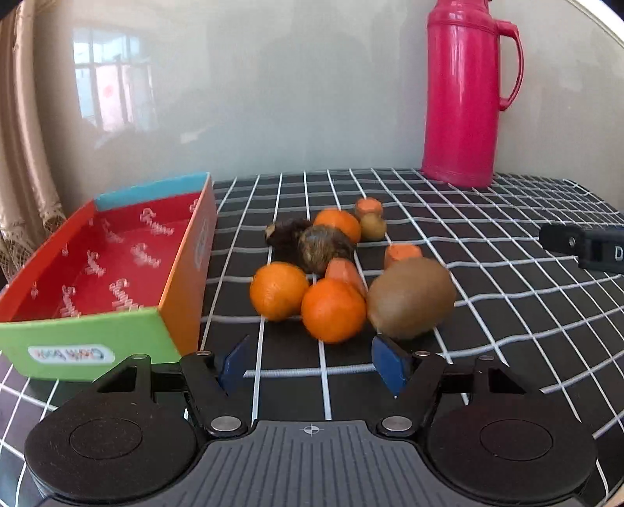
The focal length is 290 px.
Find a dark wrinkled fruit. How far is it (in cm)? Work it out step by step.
Pixel: (321, 243)
Opposite edges: (301, 258), (346, 236)
Size in the image = √((346 - 301)² + (258 - 236)²) = 50 px
True size ≈ 3.9 cm
Depth = focal length · true size / size in the image = 290 · 3.9 / 50 = 22.6 cm
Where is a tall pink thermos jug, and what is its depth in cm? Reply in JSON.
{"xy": [464, 101], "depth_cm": 35.2}
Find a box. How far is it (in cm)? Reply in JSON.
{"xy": [113, 288], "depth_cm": 22.8}
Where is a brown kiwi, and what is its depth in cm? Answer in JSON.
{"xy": [410, 298], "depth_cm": 16.3}
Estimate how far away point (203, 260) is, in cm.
23.2
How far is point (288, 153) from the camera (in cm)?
49.4
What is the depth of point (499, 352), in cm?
16.0
